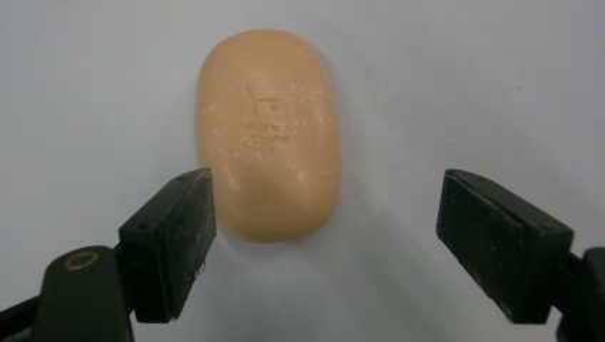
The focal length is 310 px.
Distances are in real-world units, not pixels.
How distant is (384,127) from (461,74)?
4.6cm

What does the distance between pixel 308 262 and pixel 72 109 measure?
0.134 m

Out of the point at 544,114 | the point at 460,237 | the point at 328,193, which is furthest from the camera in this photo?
the point at 544,114

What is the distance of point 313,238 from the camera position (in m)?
0.132

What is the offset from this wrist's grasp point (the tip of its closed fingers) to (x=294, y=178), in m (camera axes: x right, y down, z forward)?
(-0.011, -0.006, 0.001)

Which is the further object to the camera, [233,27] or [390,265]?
[233,27]

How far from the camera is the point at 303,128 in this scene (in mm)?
116

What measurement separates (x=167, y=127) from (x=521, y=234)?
0.139m

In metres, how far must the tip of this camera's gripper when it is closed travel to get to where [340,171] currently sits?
0.014

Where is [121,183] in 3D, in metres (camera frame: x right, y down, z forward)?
(-0.081, 0.005, 0.140)

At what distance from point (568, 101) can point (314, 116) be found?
4.75 inches

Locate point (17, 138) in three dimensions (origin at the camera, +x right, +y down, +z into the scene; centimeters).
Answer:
(-13.4, -1.6, 14.6)

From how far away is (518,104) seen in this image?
0.465 ft

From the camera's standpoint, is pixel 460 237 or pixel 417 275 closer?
pixel 460 237

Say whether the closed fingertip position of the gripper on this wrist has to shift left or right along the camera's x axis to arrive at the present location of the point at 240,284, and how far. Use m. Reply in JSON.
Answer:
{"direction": "left", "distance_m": 0.034}

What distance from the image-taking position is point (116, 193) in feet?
0.455

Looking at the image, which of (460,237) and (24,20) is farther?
(24,20)

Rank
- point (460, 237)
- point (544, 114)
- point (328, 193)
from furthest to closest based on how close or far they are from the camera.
1. point (544, 114)
2. point (328, 193)
3. point (460, 237)

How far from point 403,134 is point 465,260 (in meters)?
0.069

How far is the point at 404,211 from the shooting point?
13.3 cm

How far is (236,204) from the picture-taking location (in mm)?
114

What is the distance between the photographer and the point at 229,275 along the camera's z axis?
0.130 meters

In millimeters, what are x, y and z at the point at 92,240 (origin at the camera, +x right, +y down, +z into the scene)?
(-92, 30, 135)

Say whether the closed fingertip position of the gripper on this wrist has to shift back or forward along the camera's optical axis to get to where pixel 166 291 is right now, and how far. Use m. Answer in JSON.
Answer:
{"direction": "back", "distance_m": 0.045}

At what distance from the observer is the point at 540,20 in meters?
0.150

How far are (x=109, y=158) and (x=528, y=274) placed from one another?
16.0 cm

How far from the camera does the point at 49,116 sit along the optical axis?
0.147m
